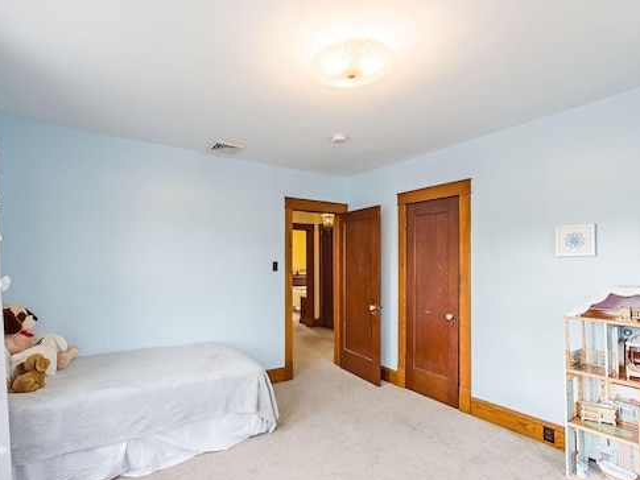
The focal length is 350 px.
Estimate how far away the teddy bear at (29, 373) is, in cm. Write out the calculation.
Endpoints: (10, 378), (45, 378)
Real size: about 22.7 cm
Size in the image = 45 - 10 = 35 px
Distance = focal length * real size / size in the image = 350 * 22.7 / 35 = 227.0 cm
